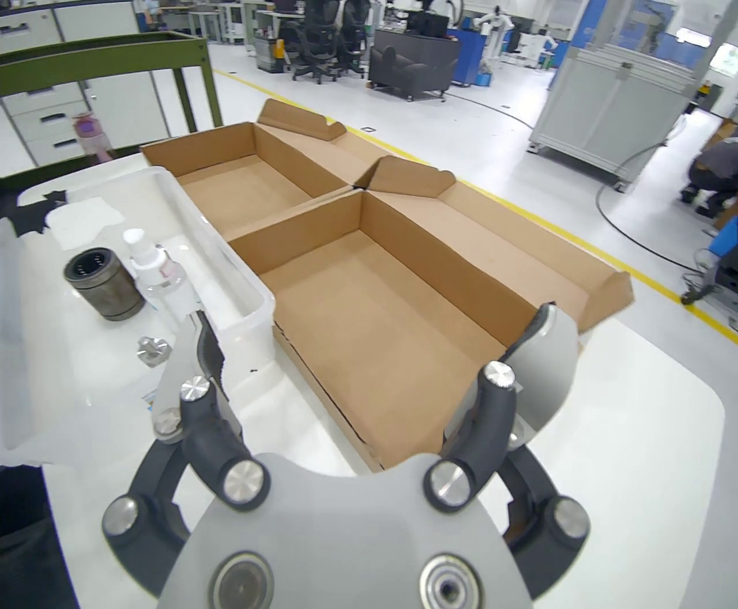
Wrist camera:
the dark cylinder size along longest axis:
8 cm
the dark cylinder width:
5 cm
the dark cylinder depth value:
27 cm
